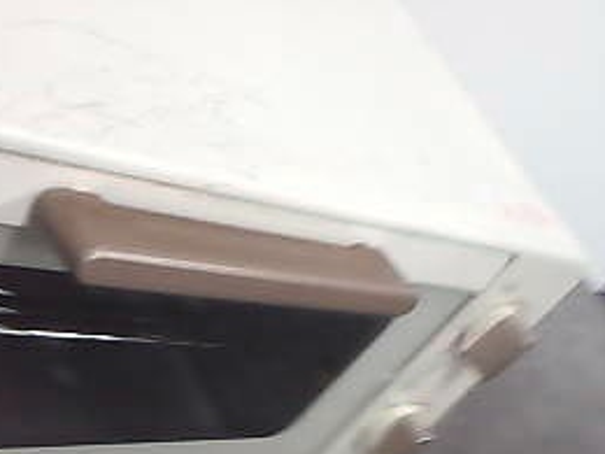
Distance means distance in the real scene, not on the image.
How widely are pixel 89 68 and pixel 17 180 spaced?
4.7cm

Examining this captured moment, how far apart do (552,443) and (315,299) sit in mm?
500

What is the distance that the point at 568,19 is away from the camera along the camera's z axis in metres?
1.187

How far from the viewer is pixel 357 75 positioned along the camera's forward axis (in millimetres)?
448

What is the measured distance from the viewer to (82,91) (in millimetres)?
303

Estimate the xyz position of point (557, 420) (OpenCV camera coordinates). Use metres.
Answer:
(0.200, 0.153, 0.814)

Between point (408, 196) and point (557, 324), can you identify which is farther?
point (557, 324)

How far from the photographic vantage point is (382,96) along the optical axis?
453 mm

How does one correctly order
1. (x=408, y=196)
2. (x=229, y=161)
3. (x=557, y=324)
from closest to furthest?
(x=229, y=161)
(x=408, y=196)
(x=557, y=324)

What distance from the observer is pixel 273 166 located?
0.342 m

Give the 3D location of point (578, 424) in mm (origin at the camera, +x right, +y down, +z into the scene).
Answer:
(222, 161, 831)

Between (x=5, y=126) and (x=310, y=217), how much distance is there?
0.106 metres

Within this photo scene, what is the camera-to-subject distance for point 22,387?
0.446m

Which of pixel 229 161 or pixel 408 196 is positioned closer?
pixel 229 161

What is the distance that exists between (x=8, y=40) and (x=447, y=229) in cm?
17.0

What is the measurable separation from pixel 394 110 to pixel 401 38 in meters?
0.091

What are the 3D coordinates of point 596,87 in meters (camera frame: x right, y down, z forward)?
(0.374, -0.181, 1.326)

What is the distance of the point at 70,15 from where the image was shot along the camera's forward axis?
1.085 ft

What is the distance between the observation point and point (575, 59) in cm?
125.7

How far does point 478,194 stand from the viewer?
44.2 cm

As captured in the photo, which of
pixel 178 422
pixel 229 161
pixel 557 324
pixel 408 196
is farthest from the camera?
pixel 557 324
